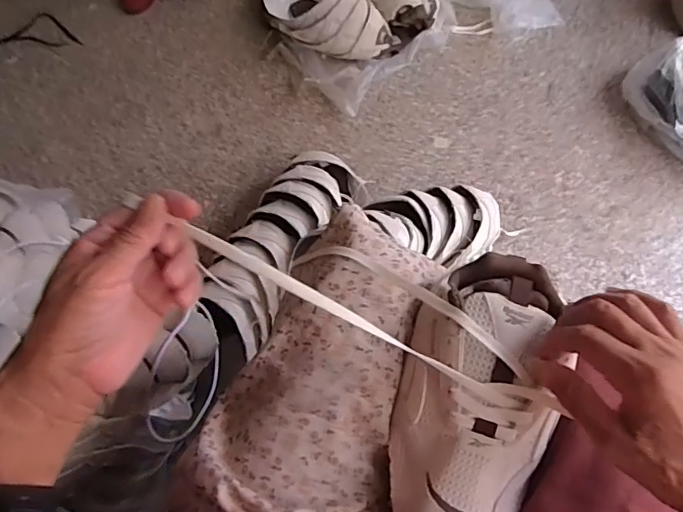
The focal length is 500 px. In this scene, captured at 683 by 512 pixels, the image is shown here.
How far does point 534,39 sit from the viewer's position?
1131mm

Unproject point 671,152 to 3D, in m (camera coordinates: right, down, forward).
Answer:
(0.673, -0.211, 0.956)

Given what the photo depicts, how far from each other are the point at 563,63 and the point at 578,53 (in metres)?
0.056

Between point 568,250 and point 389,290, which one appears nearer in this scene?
point 389,290

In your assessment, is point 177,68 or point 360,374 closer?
point 360,374

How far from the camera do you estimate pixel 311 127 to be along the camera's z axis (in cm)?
103.9

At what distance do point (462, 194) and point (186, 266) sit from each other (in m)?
0.610

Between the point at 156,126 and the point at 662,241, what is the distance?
100.2 centimetres

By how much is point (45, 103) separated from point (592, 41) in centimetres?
120.8

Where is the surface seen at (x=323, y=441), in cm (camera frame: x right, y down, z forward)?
(-1.0, 12.9, 36.4)

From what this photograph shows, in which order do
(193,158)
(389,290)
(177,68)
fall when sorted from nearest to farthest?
(389,290)
(193,158)
(177,68)

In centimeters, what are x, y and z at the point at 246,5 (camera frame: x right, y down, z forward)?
(-22.5, -60.9, 120.7)

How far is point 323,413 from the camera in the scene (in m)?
0.370

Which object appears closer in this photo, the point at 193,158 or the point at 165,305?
the point at 165,305

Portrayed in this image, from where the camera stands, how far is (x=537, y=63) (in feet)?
3.602

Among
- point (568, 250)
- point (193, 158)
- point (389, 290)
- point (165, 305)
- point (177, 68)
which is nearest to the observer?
point (165, 305)

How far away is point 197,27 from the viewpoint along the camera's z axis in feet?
3.886

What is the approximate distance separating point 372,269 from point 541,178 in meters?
0.679

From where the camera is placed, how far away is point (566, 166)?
3.156 feet

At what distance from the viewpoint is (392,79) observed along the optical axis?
1.092m

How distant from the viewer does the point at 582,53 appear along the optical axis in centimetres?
110.8

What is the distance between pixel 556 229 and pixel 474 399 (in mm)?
656

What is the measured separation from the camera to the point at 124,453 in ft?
1.993
